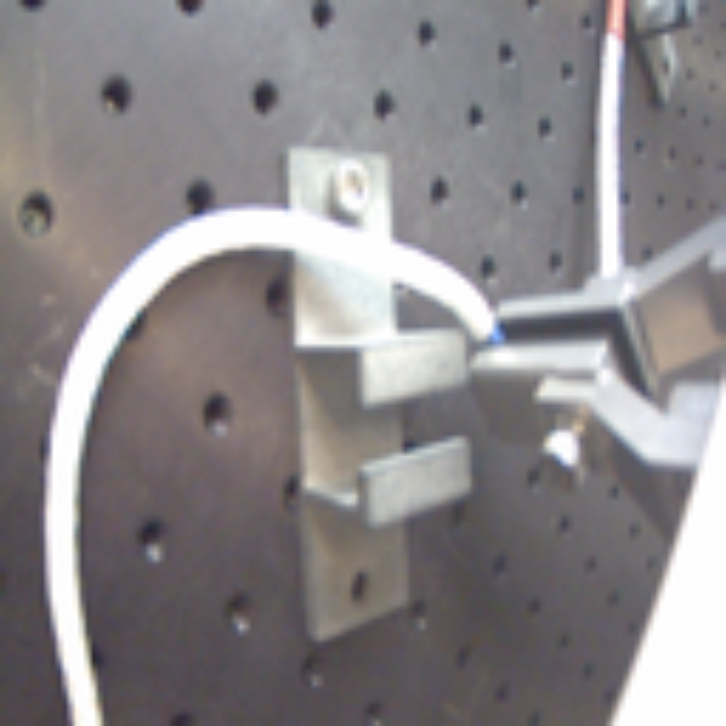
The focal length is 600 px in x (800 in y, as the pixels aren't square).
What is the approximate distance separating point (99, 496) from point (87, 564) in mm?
11

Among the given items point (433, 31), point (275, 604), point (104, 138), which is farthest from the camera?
point (433, 31)

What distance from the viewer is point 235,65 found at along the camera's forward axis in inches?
4.87

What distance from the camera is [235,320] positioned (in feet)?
0.413

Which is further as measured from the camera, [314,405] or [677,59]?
[677,59]

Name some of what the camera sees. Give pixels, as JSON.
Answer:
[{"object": "white cable", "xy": [127, 286]}]

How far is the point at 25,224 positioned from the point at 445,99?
0.112 metres

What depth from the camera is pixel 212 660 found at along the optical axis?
12.3cm

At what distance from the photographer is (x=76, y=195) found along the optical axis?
105 mm

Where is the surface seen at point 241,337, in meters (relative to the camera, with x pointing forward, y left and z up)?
(0.127, 0.027, 0.005)

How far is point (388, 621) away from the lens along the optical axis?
152 millimetres

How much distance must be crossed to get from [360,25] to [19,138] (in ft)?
0.281

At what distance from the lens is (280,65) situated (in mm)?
131

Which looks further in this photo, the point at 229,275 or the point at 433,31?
the point at 433,31

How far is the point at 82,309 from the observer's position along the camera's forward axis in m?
0.106

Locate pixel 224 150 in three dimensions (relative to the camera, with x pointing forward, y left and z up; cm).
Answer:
(12.3, 3.1, 3.5)

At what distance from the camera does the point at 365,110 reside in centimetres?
14.5

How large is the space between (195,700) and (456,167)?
0.124m
